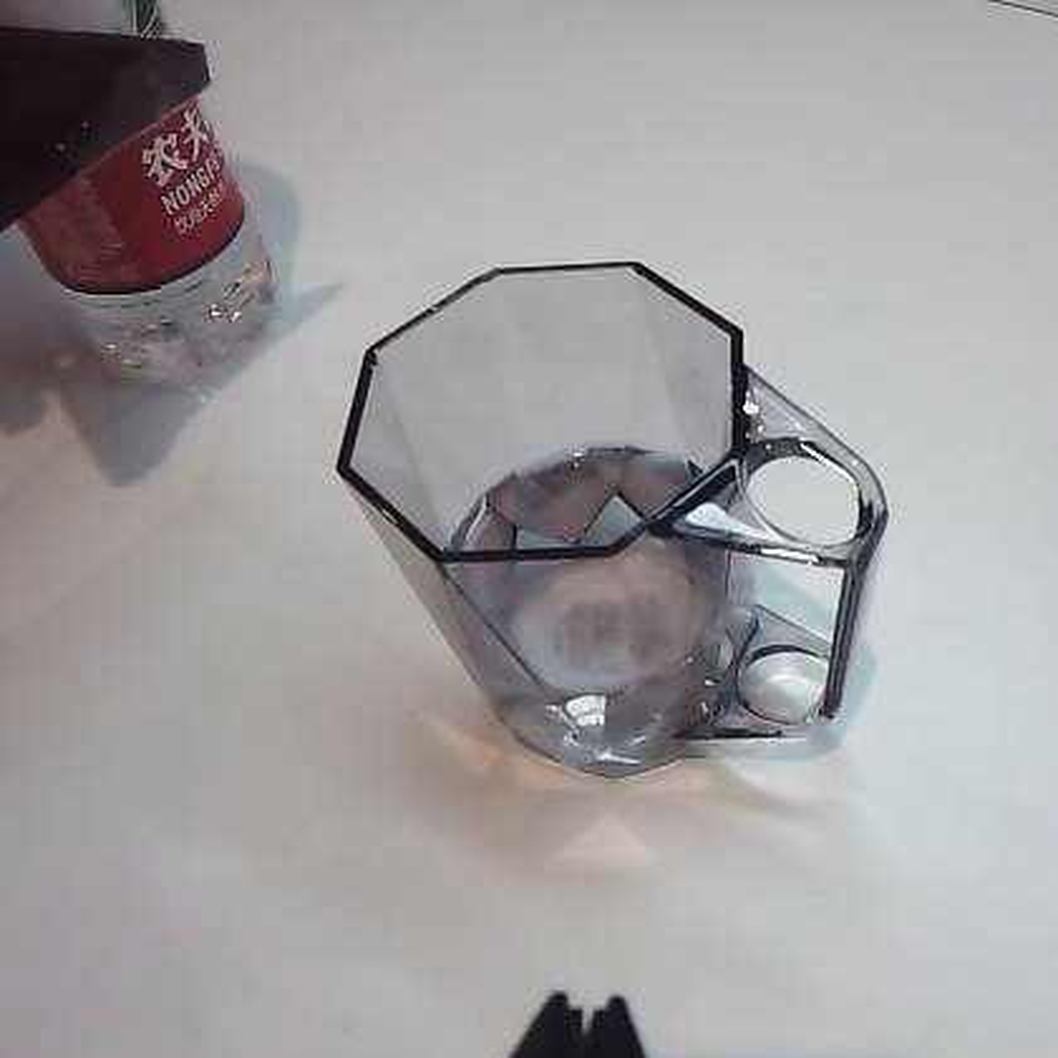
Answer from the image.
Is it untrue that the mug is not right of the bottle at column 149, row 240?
yes
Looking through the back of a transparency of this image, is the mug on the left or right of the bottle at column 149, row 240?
left
